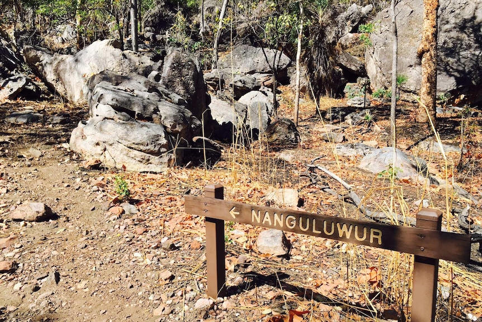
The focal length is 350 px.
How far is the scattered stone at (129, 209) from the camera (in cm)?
405.5
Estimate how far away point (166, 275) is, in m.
2.928
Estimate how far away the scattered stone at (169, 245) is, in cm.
338.3
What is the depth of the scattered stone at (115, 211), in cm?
397.5
